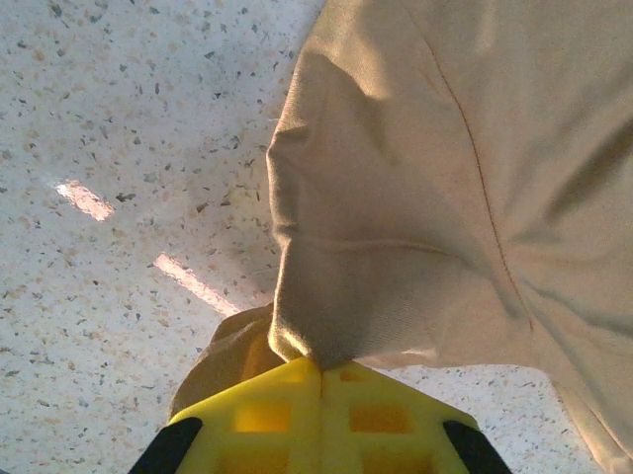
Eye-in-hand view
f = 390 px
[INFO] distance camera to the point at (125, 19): 0.12 metres.
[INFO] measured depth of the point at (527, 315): 0.18 metres.
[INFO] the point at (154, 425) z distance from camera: 0.17 metres.
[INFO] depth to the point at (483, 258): 0.16 metres.
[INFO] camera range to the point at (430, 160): 0.15 metres.
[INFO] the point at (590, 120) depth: 0.15 metres.
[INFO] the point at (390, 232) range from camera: 0.15 metres.
